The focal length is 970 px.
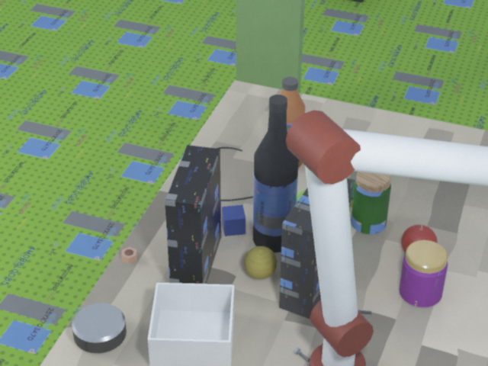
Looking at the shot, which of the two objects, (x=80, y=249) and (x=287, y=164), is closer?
(x=287, y=164)

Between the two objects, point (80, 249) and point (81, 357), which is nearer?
point (81, 357)

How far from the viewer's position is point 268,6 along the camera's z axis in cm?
315.3

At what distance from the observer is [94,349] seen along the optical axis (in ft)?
5.012

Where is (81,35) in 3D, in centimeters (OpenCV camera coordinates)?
(-67.3, -61.0, 401.2)

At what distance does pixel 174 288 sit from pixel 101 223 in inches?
61.03

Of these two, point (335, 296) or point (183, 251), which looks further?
point (183, 251)

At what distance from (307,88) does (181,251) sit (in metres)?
2.201

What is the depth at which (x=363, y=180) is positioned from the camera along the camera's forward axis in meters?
1.705

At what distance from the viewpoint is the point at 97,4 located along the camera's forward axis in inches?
166.25

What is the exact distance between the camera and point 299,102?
6.011 ft

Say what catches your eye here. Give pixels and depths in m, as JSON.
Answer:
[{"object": "jar", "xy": [423, 274], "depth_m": 1.573}, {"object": "block", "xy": [233, 220], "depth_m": 1.739}]

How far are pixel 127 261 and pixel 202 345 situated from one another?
0.924 ft

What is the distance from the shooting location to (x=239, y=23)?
127.12 inches

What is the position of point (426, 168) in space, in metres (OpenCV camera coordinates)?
(0.227, -0.018, 1.205)

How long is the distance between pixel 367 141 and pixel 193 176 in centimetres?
45.3

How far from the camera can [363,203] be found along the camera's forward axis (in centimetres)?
171.8

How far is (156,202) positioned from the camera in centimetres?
183.4
